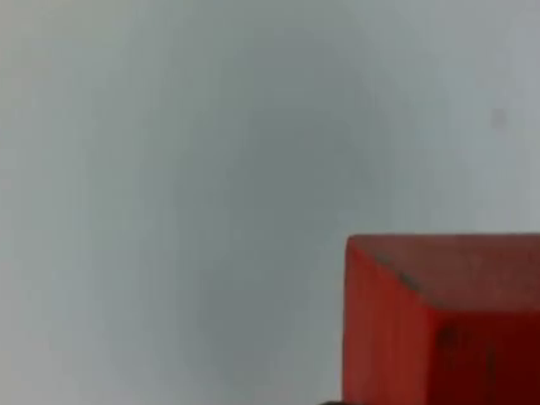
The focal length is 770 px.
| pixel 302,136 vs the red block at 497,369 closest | the red block at 497,369 |
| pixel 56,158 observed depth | 33.2 centimeters |
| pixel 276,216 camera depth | 33.0 centimeters |
